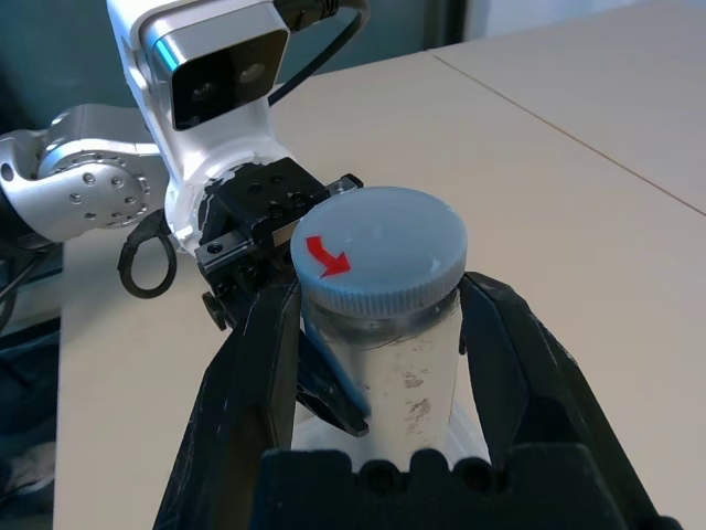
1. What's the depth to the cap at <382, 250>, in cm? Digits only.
10.6
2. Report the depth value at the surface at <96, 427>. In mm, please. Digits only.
274
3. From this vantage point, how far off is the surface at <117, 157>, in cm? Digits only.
18.9
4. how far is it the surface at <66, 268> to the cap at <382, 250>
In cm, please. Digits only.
39.1
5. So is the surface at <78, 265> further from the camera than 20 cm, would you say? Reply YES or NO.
YES
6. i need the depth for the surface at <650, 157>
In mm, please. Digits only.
413
